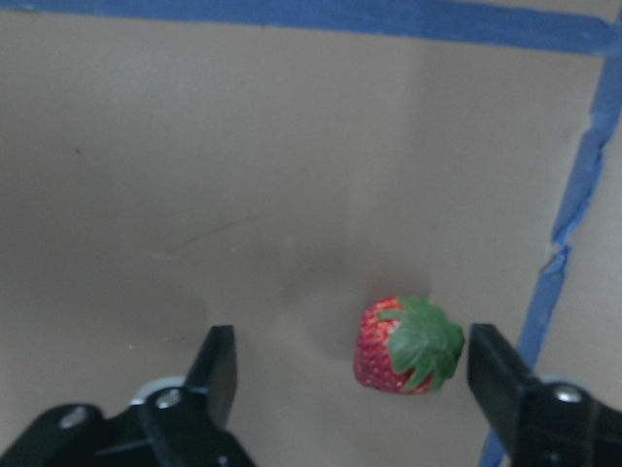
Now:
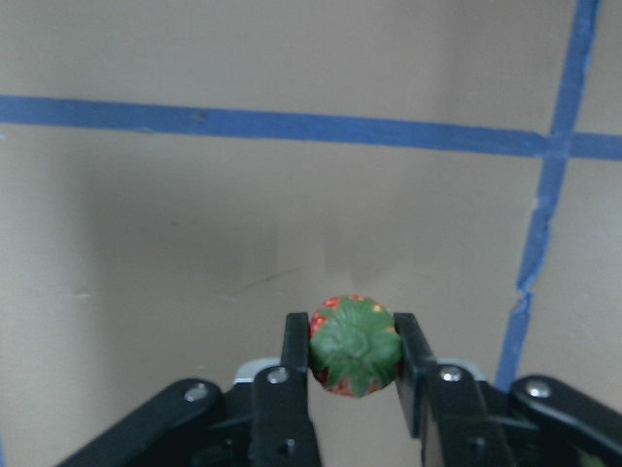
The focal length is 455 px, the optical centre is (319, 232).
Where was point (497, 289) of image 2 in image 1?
[526, 242]
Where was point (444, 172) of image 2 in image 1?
[466, 77]
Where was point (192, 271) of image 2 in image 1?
[113, 220]
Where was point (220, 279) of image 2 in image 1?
[152, 230]
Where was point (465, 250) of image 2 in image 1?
[488, 189]
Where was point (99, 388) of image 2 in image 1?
[4, 374]
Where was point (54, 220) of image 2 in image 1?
out of view
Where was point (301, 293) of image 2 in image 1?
[266, 248]
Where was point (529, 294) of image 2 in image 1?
[567, 247]
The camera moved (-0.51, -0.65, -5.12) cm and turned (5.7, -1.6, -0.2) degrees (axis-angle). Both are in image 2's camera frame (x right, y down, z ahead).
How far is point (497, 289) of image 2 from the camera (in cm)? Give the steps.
Same point in image 1: (526, 242)
Lens distortion: small
Without the rotation = (526, 242) rotated by (-5.7, 1.6, 0.2) degrees = (543, 289)
Shift in x = 543 − 497 = 46 px
Pixels from centre = 543 − 319 = 224 px
Depth = (focal length × move right − pixels from centre × move ahead) ÷ shift = (455 × (-0.51) − 224 × (-5.12)) ÷ 46 = (-232.05 − (-1146.88)) ÷ 46 = 914.83 ÷ 46 = 19.9 cm
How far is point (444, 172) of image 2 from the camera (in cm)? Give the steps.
Same point in image 1: (466, 77)
Lens distortion: small
Without the rotation = (466, 77) rotated by (-5.7, 1.6, 0.2) degrees = (476, 125)
Shift in y = 125 − 172 = -47 px
Pixels from centre = 125 − 232 = -107 px
Depth = (focal length × move down − pixels from centre × move ahead) ÷ shift = (455 × (-0.65) − (-107) × (-5.12)) ÷ (-47) = (-295.75 − 547.84) ÷ (-47) = -843.59 ÷ (-47) = 17.9 cm
